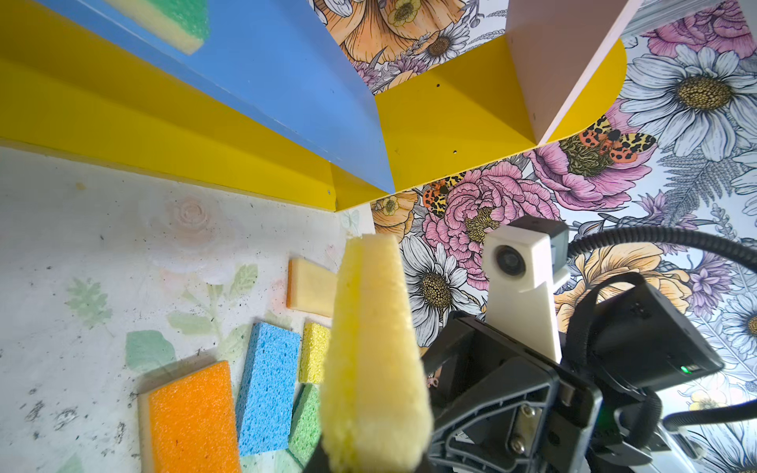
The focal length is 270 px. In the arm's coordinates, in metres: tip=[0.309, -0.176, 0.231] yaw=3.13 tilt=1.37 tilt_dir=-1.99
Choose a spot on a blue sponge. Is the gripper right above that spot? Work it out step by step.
Blue sponge: pixel (266, 391)
Where the gripper would land: (56, 412)
Offset right in the picture ≈ 0.167 m
Offset up in the picture ≈ 0.030 m
Picture right, in the arm's axes = (cos(yaw), sin(yaw)) = (cos(3.13), sin(3.13)) = (-1.000, 0.012)
Picture up, in the arm's axes = (-sin(yaw), cos(yaw)) = (-0.012, -1.000)
Move = offset right × picture right + offset up × picture up = 0.167 × (-1.000, 0.012) + 0.030 × (-0.012, -1.000) = (-0.167, -0.028) m
New position = tip + move = (0.309, -0.176) + (-0.167, -0.028) = (0.142, -0.204) m
Distance to move = √((-0.167)² + (-0.028)²) = 0.169 m
Lined up (within 0.02 m)? 0.169 ≥ 0.02, so no
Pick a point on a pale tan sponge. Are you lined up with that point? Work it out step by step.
Pale tan sponge: pixel (311, 291)
Where the gripper would land: (56, 412)
Offset right in the picture ≈ 0.214 m
Offset up in the picture ≈ 0.163 m
Picture right, in the arm's axes = (cos(yaw), sin(yaw)) = (cos(3.13), sin(3.13)) = (-1.000, 0.012)
Picture up, in the arm's axes = (-sin(yaw), cos(yaw)) = (-0.012, -1.000)
Move = offset right × picture right + offset up × picture up = 0.214 × (-1.000, 0.012) + 0.163 × (-0.012, -1.000) = (-0.216, -0.160) m
New position = tip + move = (0.309, -0.176) + (-0.216, -0.160) = (0.093, -0.336) m
Distance to move = √((-0.216)² + (-0.160)²) = 0.269 m
Lined up (within 0.02 m)? 0.269 ≥ 0.02, so no
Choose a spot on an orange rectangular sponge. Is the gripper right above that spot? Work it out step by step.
Orange rectangular sponge: pixel (187, 429)
Where the gripper would land: (56, 412)
Offset right in the picture ≈ 0.081 m
Offset up in the picture ≈ -0.005 m
Picture right, in the arm's axes = (cos(yaw), sin(yaw)) = (cos(3.13), sin(3.13)) = (-1.000, 0.012)
Picture up, in the arm's axes = (-sin(yaw), cos(yaw)) = (-0.012, -1.000)
Move = offset right × picture right + offset up × picture up = 0.081 × (-1.000, 0.012) + (-0.005) × (-0.012, -1.000) = (-0.081, 0.006) m
New position = tip + move = (0.309, -0.176) + (-0.081, 0.006) = (0.228, -0.170) m
Distance to move = √((-0.081)² + 0.006²) = 0.081 m
Lined up (within 0.02 m)? 0.081 ≥ 0.02, so no
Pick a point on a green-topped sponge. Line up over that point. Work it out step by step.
Green-topped sponge: pixel (174, 20)
Where the gripper would land: (56, 412)
Offset right in the picture ≈ -0.095 m, ignoring height (the point only appears right of the landing spot because of the viewpoint)
Offset up in the picture ≈ 0.137 m
Picture right, in the arm's axes = (cos(yaw), sin(yaw)) = (cos(3.13), sin(3.13)) = (-1.000, 0.012)
Picture up, in the arm's axes = (-sin(yaw), cos(yaw)) = (-0.012, -1.000)
Move = offset right × picture right + offset up × picture up = -0.095 × (-1.000, 0.012) + 0.137 × (-0.012, -1.000) = (0.093, -0.138) m
New position = tip + move = (0.309, -0.176) + (0.093, -0.138) = (0.402, -0.314) m
Distance to move = √(0.093² + (-0.138)²) = 0.166 m
Already lined up (within 0.02 m)? 0.166 ≥ 0.02, so no
